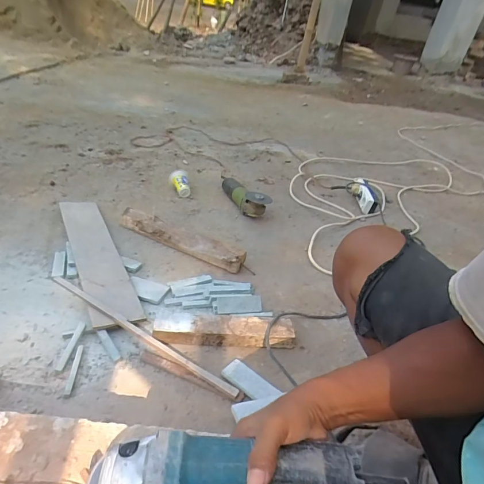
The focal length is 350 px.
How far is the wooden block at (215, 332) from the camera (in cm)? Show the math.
Edges: (153, 326), (295, 336)
True size ≈ 29.1 cm
Size in the image = √((295 - 153)² + (336 - 326)²) = 142 px
Depth = focal length × true size / size in the image = 350 × 29.1 / 142 = 71.7 cm
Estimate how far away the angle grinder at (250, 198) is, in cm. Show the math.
Edges: (222, 179), (271, 203)
True size ≈ 18.6 cm
Size in the image = √((271 - 222)² + (203 - 179)²) = 55 px
Depth = focal length × true size / size in the image = 350 × 18.6 / 55 = 118.4 cm
